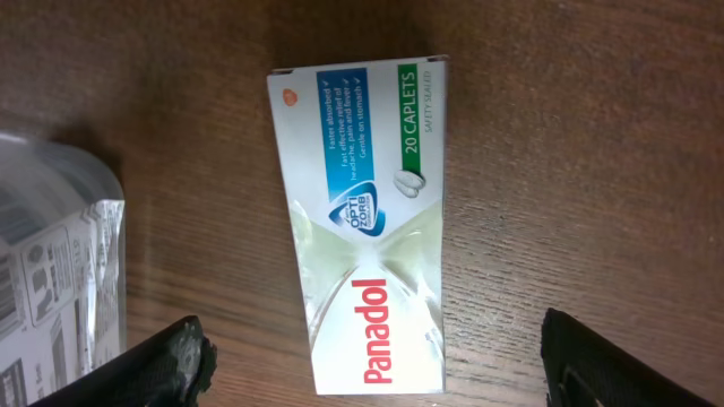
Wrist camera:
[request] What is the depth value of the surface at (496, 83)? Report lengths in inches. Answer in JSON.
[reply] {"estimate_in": 5.0}
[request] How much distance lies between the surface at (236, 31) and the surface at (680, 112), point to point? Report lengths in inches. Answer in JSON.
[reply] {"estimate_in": 6.2}
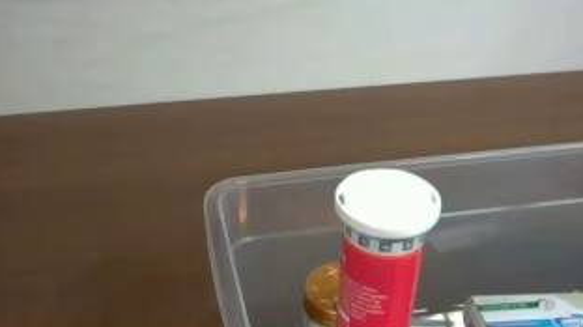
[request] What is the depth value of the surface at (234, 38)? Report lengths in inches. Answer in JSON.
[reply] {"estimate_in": 24.2}
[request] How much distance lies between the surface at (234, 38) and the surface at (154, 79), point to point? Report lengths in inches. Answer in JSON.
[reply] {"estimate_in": 3.6}
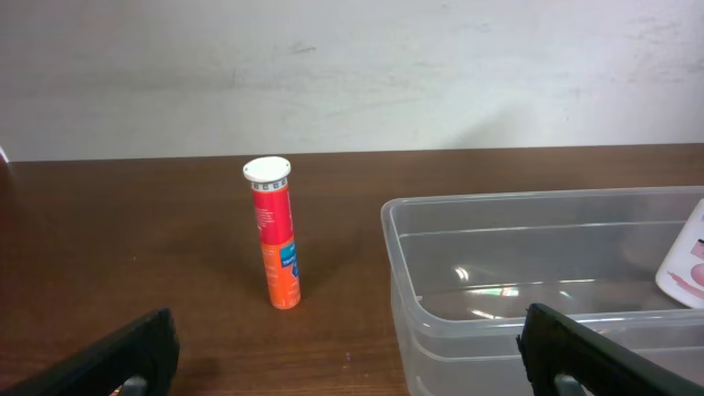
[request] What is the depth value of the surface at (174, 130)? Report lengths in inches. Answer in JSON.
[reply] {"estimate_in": 23.6}
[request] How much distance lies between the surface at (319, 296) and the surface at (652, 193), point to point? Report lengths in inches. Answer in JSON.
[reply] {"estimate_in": 12.1}
